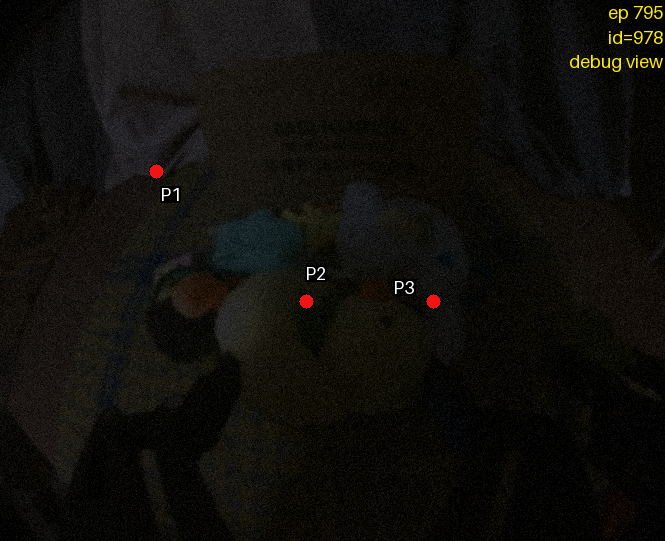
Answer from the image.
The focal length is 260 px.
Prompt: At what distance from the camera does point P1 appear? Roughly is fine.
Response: 0.35 metres

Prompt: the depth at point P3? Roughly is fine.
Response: 0.14 metres

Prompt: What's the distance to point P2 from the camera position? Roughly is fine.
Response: 0.10 metres

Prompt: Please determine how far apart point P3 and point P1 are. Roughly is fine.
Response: 0.47 metres

